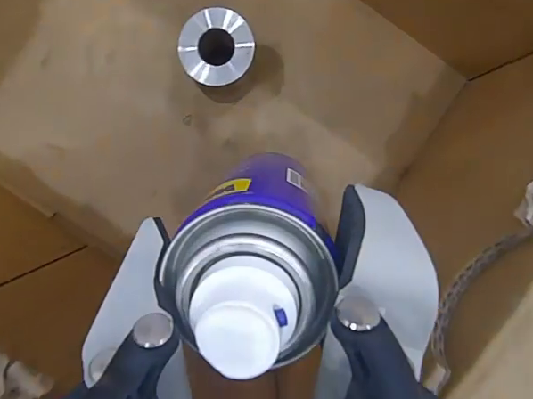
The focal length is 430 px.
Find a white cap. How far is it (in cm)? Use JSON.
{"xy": [242, 305], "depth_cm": 8.1}
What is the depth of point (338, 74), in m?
0.264
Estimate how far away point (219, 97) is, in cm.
26.6
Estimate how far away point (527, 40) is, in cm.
19.2
